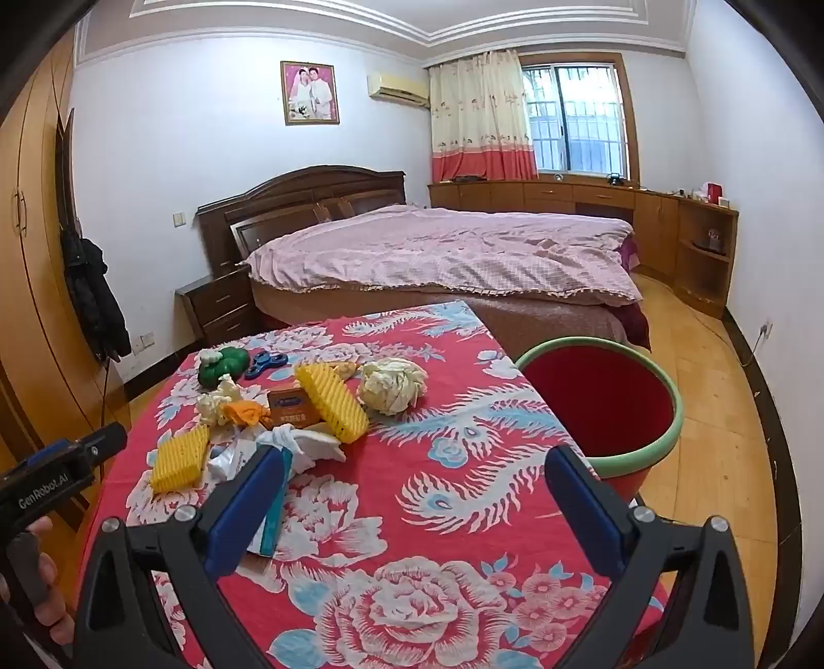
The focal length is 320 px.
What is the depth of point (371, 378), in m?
0.31
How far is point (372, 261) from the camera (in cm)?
122.4
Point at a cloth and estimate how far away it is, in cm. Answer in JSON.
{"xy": [438, 515], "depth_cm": 21.2}
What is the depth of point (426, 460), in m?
0.26
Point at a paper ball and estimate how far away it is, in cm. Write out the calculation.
Position in the image: (393, 386)
Edges: (358, 386), (425, 386)
Apparent span = 425 − 358 = 67 px
Real span ≈ 6.8 cm
Distance = focal length × real span ÷ apparent span = 320 × 6.8 ÷ 67 = 32.5 cm
